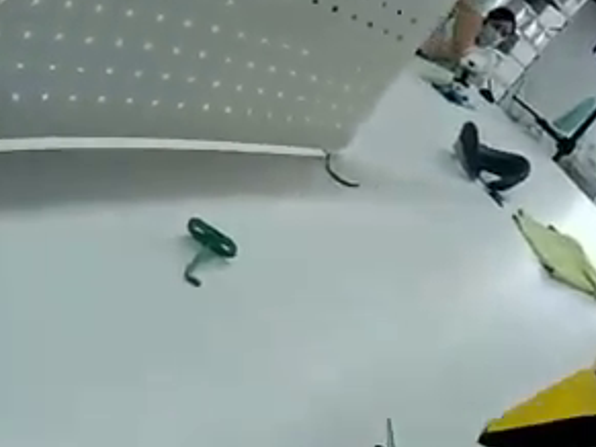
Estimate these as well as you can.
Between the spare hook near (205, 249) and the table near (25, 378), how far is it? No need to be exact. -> around 17 cm
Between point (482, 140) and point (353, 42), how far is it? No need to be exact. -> around 80 cm
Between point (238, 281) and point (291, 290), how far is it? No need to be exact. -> around 5 cm
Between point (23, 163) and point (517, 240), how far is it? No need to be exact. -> around 73 cm
